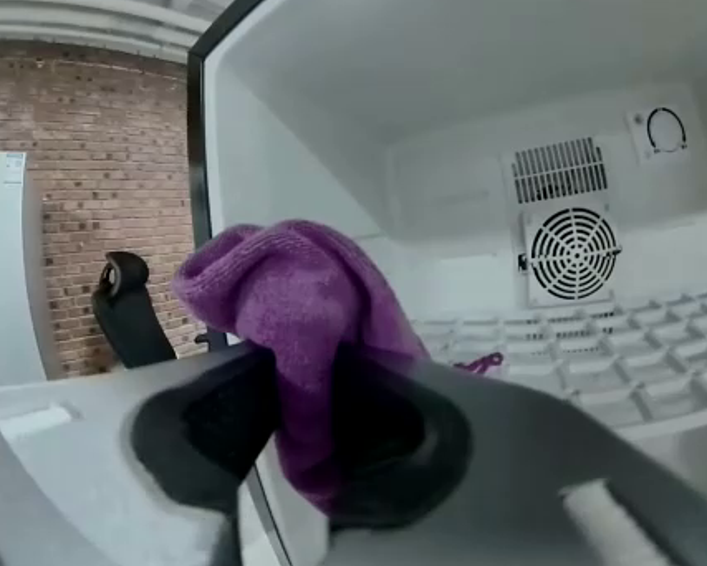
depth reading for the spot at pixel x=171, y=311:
1.264 m
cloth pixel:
x=298, y=310
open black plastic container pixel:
open black plastic container not visible
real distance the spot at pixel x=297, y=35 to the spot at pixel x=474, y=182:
0.201 m
